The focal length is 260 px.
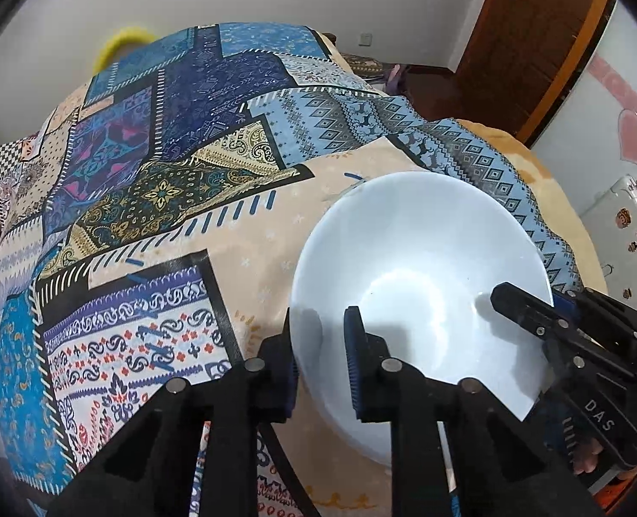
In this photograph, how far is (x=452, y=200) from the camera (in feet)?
0.438

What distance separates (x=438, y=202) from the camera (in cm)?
13.5

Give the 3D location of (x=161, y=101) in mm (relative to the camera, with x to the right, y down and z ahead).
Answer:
(-250, -244, 303)

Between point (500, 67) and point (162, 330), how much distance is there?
207.2cm

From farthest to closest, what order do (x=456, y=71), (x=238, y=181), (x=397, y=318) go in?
(x=456, y=71) > (x=238, y=181) > (x=397, y=318)

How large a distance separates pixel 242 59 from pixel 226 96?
9.9cm

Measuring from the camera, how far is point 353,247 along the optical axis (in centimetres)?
12.9

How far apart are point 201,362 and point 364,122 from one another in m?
0.277

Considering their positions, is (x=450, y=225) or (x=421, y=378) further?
(x=450, y=225)

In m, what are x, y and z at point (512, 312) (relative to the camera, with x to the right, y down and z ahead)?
(0.107, 0.031, 0.114)

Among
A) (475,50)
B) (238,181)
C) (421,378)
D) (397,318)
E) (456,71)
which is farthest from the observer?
(456,71)

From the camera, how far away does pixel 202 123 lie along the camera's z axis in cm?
26.8

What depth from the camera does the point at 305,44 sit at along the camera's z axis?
0.370 meters

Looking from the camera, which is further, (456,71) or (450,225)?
(456,71)

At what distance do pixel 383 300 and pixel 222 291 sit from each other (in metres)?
0.089

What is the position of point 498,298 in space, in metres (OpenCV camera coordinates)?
(0.103, 0.024, 0.125)

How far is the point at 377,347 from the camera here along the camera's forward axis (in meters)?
0.089

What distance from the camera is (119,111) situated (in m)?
0.300

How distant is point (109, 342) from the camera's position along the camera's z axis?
11.0 cm

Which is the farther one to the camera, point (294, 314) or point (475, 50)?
point (475, 50)

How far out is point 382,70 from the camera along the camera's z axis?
98.6 cm

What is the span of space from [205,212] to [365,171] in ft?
0.355

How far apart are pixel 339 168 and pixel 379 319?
100 mm
